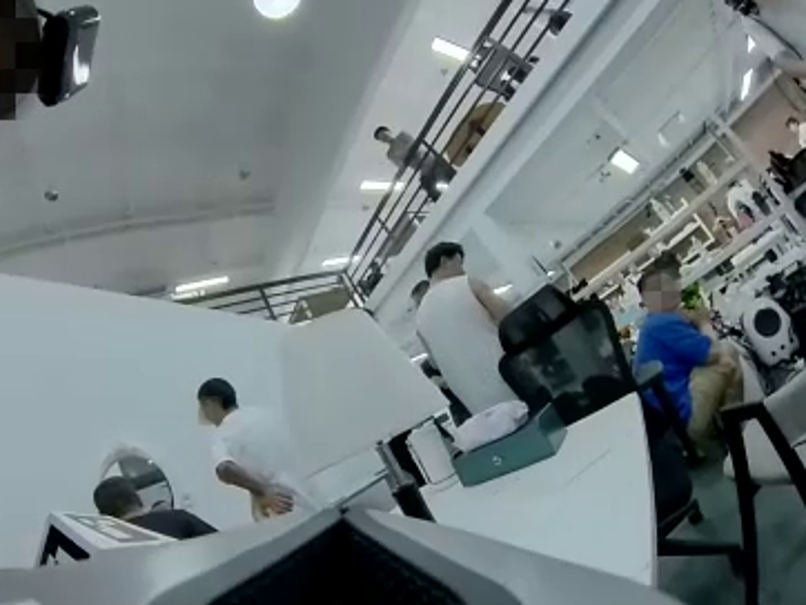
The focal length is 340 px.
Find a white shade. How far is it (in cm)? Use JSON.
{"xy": [348, 379], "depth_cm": 35.2}
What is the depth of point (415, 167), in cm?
370.9
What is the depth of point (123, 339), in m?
2.065
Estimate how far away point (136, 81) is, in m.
3.010
